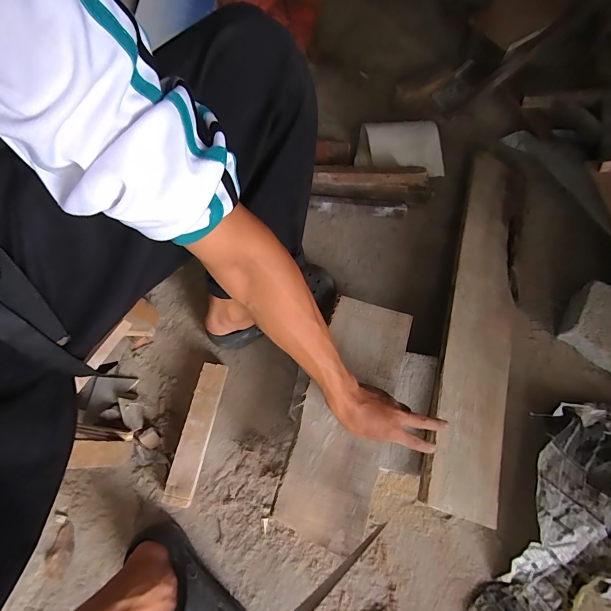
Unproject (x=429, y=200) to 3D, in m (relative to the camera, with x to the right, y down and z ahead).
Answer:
(0.291, -0.247, 0.782)

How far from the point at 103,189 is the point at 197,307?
54.3cm

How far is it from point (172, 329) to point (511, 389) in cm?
68.9

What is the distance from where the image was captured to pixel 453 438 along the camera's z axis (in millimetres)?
550

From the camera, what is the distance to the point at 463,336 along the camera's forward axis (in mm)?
629

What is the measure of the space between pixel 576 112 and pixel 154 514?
1301 millimetres

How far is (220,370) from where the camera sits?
637 mm

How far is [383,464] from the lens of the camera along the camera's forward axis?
21.31 inches

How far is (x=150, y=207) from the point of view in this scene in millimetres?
222

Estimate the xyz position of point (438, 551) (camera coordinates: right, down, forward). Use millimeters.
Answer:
(217, 403, 545)

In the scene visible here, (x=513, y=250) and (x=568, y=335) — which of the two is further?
(x=513, y=250)

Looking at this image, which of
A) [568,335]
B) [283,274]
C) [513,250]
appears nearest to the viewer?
[283,274]

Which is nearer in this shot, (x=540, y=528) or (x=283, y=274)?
(x=283, y=274)

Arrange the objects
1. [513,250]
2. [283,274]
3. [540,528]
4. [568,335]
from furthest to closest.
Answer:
[513,250] > [568,335] > [540,528] > [283,274]

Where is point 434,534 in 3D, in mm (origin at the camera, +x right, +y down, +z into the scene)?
(215, 381, 554)

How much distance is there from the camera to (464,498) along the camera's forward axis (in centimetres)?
52.5

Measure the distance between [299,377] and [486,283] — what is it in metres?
0.42

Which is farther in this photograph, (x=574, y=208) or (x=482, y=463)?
(x=574, y=208)

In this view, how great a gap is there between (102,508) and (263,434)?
30.8 cm

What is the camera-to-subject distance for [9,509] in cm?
33.2

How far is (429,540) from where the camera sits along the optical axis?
55.2cm

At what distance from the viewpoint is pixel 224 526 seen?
57.3cm

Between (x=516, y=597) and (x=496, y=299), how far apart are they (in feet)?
1.61
